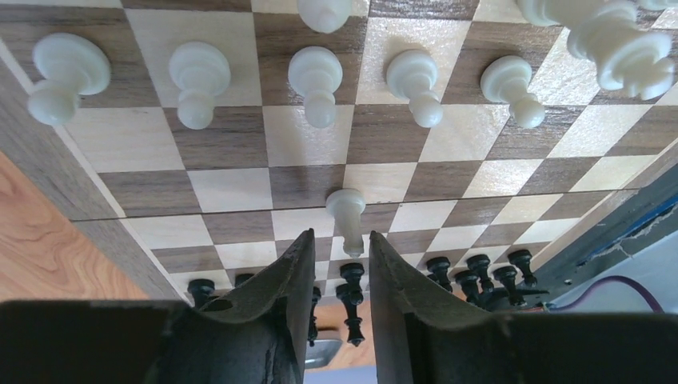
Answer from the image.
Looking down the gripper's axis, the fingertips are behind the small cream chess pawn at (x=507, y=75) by 0.7 inches.
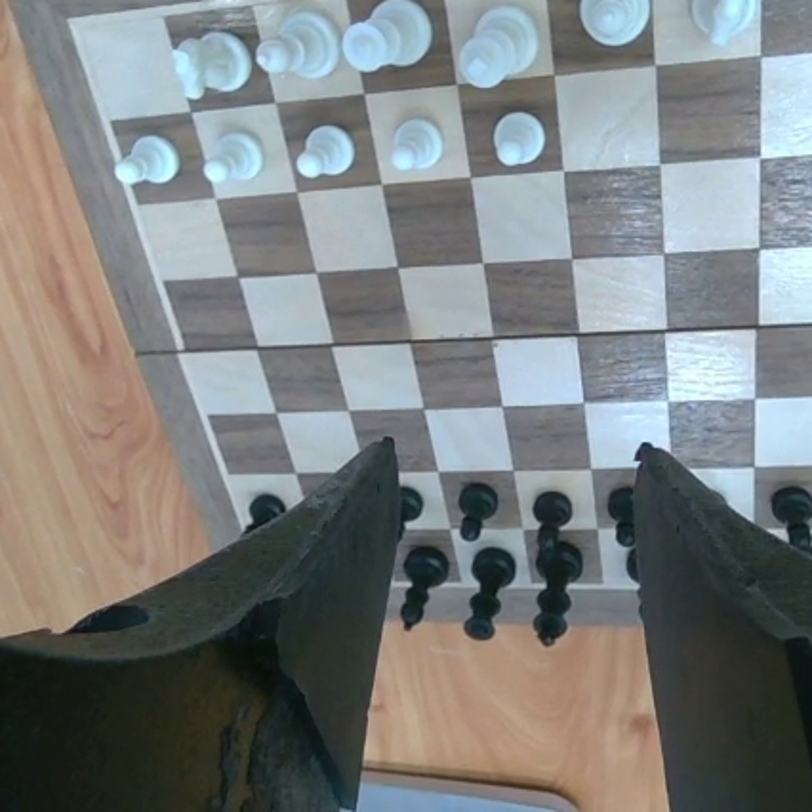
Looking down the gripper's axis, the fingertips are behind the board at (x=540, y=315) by 4.6 inches.
